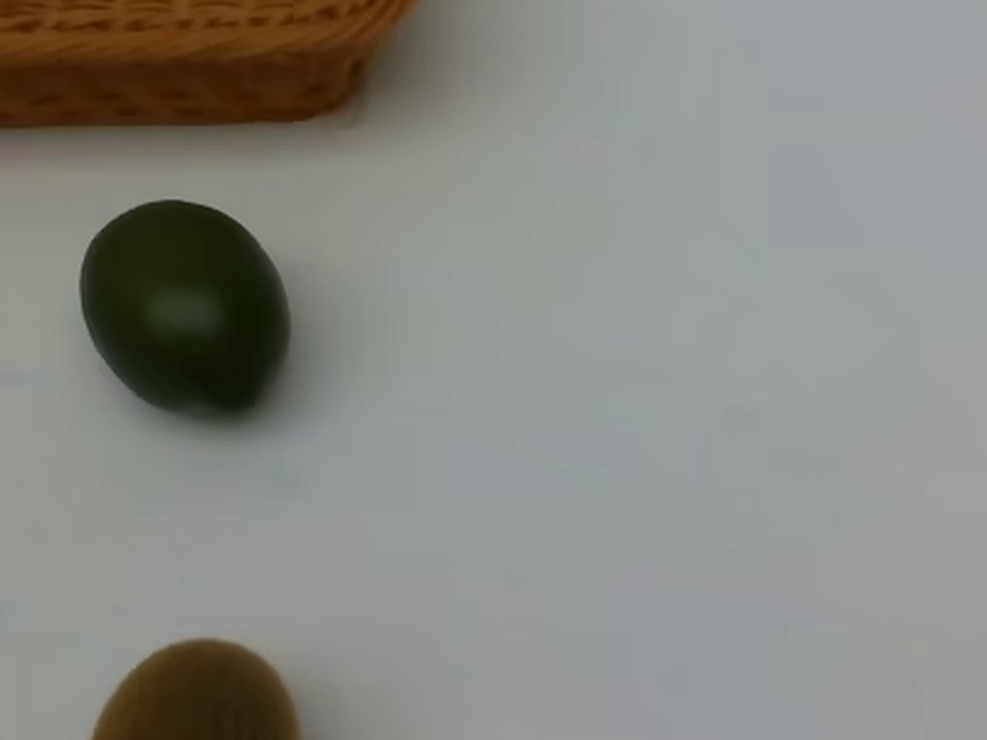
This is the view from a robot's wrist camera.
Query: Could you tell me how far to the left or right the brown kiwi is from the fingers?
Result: With respect to the gripper tips, the lateral displacement of the brown kiwi is 0.065 metres to the left.
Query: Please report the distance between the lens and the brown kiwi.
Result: The range from the camera to the brown kiwi is 0.349 metres.
